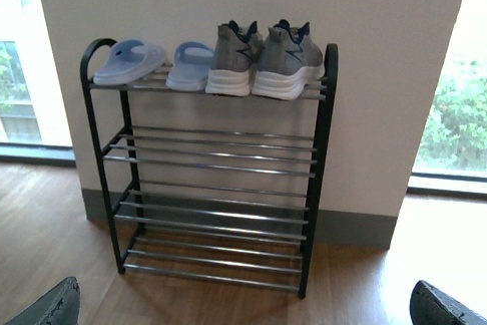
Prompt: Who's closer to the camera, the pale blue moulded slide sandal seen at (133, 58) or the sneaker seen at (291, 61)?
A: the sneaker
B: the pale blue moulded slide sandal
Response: A

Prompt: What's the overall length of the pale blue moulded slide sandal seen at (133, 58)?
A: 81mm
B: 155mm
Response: B

